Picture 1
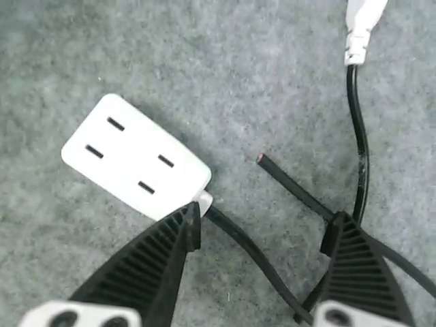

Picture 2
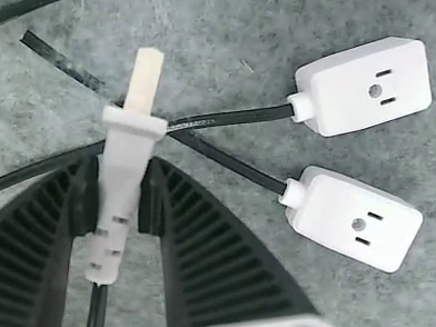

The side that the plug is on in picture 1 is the left.
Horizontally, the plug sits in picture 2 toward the right.
